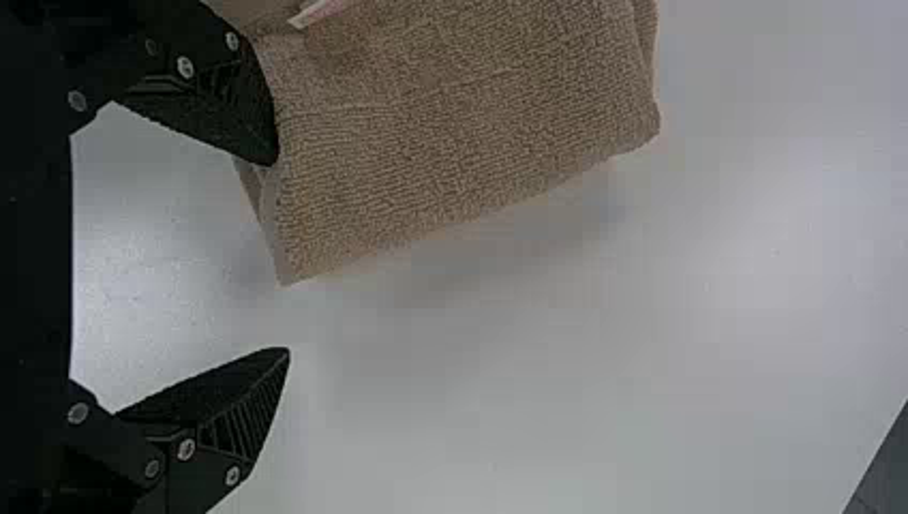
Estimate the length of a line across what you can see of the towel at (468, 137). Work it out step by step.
Real size ≈ 15.5 cm
Endpoints: (282, 141), (657, 133)
Size in pixels = √((657 − 282)² + (141 − 133)²) = 375 px
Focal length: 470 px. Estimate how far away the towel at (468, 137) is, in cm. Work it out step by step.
Depth = focal length × real size / size in pixels = 470 × 15.5 / 375 = 19.4 cm
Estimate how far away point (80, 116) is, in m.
0.095
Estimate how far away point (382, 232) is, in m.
0.188
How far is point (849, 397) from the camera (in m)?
0.251
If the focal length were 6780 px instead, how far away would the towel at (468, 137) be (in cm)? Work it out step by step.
Depth = focal length × real size / size in pixels = 6780 × 15.5 / 375 = 280.2 cm
